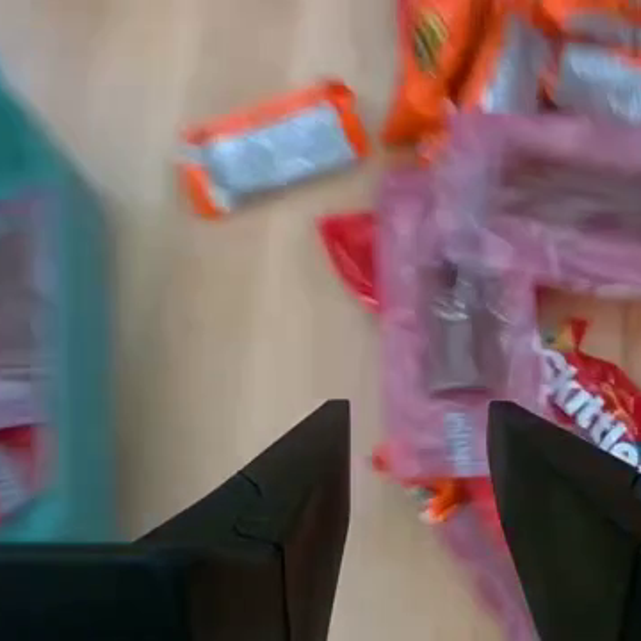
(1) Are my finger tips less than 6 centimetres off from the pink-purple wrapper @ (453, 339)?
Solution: no
